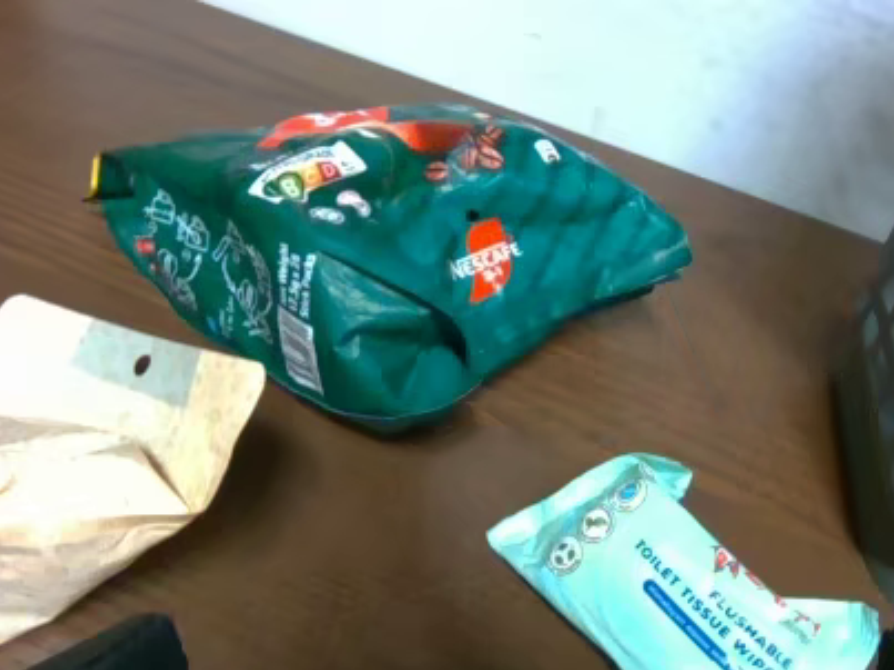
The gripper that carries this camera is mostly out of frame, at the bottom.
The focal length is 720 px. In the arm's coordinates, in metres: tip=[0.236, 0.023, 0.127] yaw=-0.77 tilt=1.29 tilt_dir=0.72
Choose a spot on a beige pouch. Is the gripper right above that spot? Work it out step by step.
Beige pouch: at (7, 489)
Spot straight below the gripper: below the image
Gap right in the image ~ -0.120 m
Gap up in the image ~ 0.078 m
Image right, in the arm's axes = (cos(yaw), sin(yaw)) = (cos(-0.77), sin(-0.77)) = (0.718, -0.696)
Image up, in the arm's axes = (-sin(yaw), cos(yaw)) = (0.696, 0.718)
Move = gap right * image right + gap up * image up = -0.120 * (0.718, -0.696) + 0.078 * (0.696, 0.718) = (-0.032, 0.140) m
Goal = tip + move = (0.236, 0.023) + (-0.032, 0.140) = (0.204, 0.163) m
Distance to move = sqrt((-0.032)**2 + 0.140**2) = 0.144 m
Lined up (within 0.02 m)? 0.144 >= 0.02, so no
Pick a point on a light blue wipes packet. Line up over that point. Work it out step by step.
Light blue wipes packet: at (742, 662)
Spot straight below the gripper: below the image
Gap right in the image ~ 0.095 m
Gap up in the image ~ 0.060 m
Image right, in the arm's axes = (cos(yaw), sin(yaw)) = (cos(-0.77), sin(-0.77)) = (0.718, -0.696)
Image up, in the arm's axes = (-sin(yaw), cos(yaw)) = (0.696, 0.718)
Move = gap right * image right + gap up * image up = 0.095 * (0.718, -0.696) + 0.060 * (0.696, 0.718) = (0.110, -0.023) m
Goal = tip + move = (0.236, 0.023) + (0.110, -0.023) = (0.346, 0.000) m
Distance to move = sqrt(0.110**2 + (-0.023)**2) = 0.112 m
Lined up to begin with (within 0.02 m)? 0.112 >= 0.02, so no
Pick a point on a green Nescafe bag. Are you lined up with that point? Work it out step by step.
Green Nescafe bag: at (378, 242)
Spot straight below the gripper: below the image
Gap right in the image ~ -0.041 m
Gap up in the image ~ 0.197 m
Image right, in the arm's axes = (cos(yaw), sin(yaw)) = (cos(-0.77), sin(-0.77)) = (0.718, -0.696)
Image up, in the arm's axes = (-sin(yaw), cos(yaw)) = (0.696, 0.718)
Move = gap right * image right + gap up * image up = -0.041 * (0.718, -0.696) + 0.197 * (0.696, 0.718) = (0.108, 0.170) m
Goal = tip + move = (0.236, 0.023) + (0.108, 0.170) = (0.344, 0.193) m
Distance to move = sqrt(0.108**2 + 0.170**2) = 0.201 m
Lined up (within 0.02 m)? 0.201 >= 0.02, so no
